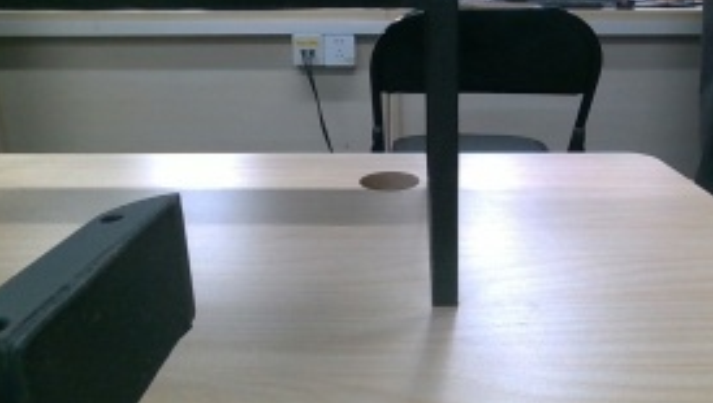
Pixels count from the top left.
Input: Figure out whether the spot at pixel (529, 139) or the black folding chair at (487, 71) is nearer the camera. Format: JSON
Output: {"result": "black folding chair at (487, 71)"}
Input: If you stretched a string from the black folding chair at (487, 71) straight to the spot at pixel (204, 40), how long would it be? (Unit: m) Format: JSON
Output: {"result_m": 0.85}
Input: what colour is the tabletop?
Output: light wood, pale beige
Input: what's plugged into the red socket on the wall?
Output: the socket is white, with a dark cable in it
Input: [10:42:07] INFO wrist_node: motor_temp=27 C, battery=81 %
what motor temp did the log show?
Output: the log showed a motor temp of 27 c.
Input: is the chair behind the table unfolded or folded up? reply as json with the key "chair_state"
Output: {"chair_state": "unfolded"}
